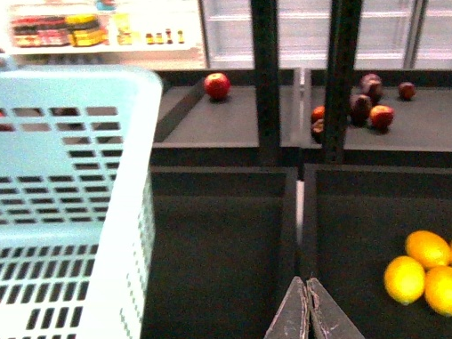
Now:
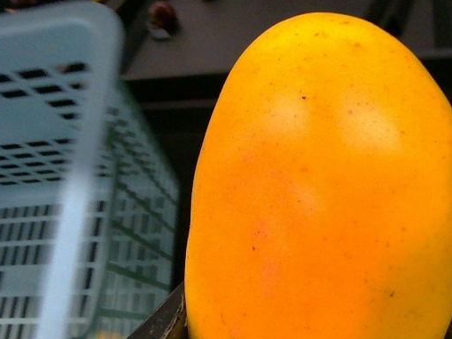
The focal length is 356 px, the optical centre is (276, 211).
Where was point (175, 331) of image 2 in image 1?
on the gripper
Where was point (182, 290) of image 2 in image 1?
on the gripper
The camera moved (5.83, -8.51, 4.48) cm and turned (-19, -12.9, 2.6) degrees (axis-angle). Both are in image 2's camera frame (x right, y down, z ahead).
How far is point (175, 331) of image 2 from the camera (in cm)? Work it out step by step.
Same point in image 1: it moves with the camera, so can't triangulate
Depth by eye ≈ 7.2 cm
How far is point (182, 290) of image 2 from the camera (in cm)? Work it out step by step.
Same point in image 1: it moves with the camera, so can't triangulate
Depth by eye ≈ 8.5 cm
